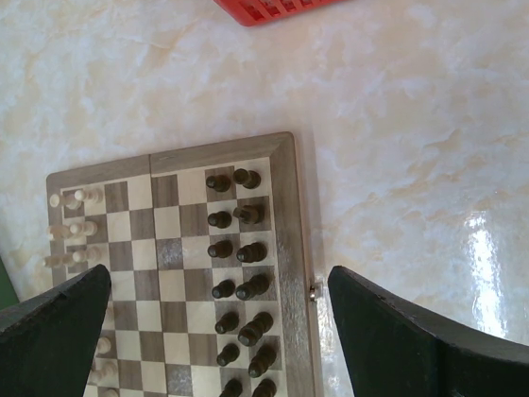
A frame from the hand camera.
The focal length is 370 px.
the dark brown pawn at (233, 388) forward offset from the fingertips along the gripper's pointing direction: 2.0 cm
the board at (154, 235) horizontal side vs hand: left
the dark brown pawn at (233, 388) side-to-side offset from the gripper axis: 0.9 cm to the right
tool tip to the board along axis: 14.8 cm
